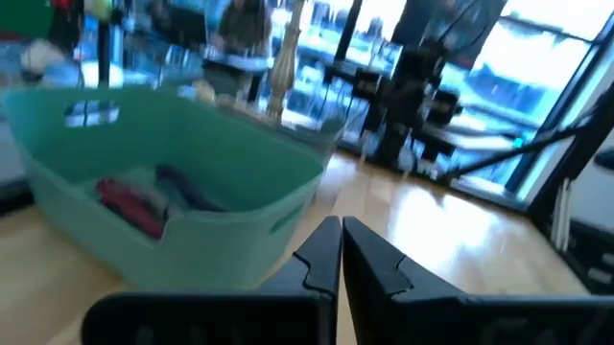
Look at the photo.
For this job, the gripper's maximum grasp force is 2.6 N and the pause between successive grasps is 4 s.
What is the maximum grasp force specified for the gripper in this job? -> The maximum grasp force specified is 2.6 N.
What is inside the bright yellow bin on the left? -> The bin is green, not yellow; it holds a red object and a dark object.
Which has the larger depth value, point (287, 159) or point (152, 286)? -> Point (287, 159).
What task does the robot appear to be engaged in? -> Possibly moving items into or out of a container.
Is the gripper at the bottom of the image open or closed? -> The gripper appears to be closed.
